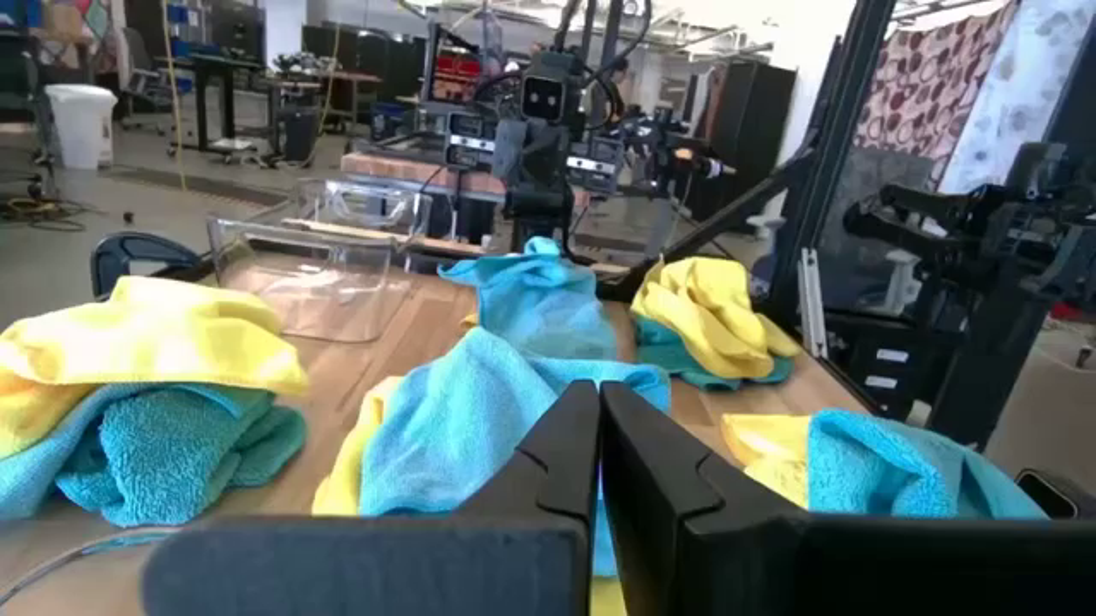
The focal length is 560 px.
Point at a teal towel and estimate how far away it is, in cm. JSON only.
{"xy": [184, 442], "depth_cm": 29.2}
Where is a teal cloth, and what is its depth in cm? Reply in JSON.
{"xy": [660, 348], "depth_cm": 60.2}
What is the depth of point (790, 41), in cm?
357.2
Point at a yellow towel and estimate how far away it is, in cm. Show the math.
Position in the image: (694, 291)
Edge pixels: (657, 265), (770, 353)
Span in the image = sqrt((770 - 657)^2 + (353 - 265)^2) = 143 px
True span: about 15.5 cm
Distance from the camera = focal length * true span / span in the image = 560 * 15.5 / 143 = 60.7 cm
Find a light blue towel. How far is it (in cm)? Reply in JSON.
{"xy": [887, 469], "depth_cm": 30.3}
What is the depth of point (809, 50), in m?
3.535
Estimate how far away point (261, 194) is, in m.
3.927
